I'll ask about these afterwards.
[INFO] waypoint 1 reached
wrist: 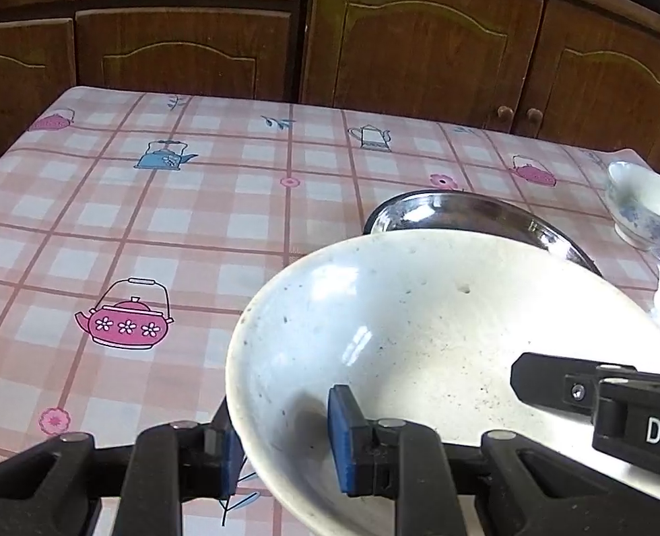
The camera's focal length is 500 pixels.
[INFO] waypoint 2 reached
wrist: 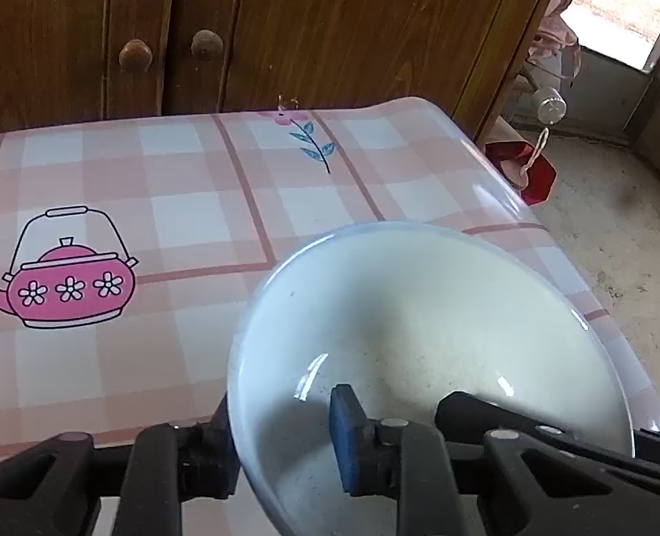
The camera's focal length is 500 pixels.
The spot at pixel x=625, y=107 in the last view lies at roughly 1.61 m from the camera.
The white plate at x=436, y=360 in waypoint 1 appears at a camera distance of 0.19 m.
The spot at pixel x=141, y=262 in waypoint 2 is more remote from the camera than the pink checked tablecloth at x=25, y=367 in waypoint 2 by 0.05 m.
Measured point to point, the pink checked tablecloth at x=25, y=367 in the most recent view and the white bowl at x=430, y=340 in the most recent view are 0.15 m apart.
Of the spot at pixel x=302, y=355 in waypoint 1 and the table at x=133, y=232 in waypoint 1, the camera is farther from the table at x=133, y=232 in waypoint 1.
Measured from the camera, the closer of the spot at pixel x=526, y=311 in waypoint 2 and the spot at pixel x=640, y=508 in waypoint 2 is the spot at pixel x=640, y=508 in waypoint 2.
